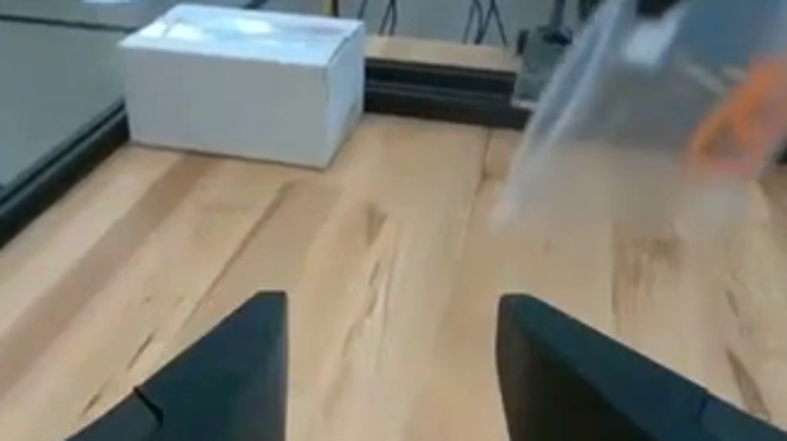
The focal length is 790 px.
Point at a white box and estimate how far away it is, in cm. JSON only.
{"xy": [239, 76], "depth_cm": 55.2}
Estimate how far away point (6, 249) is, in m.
0.487
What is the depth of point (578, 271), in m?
0.461
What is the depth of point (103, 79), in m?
2.687
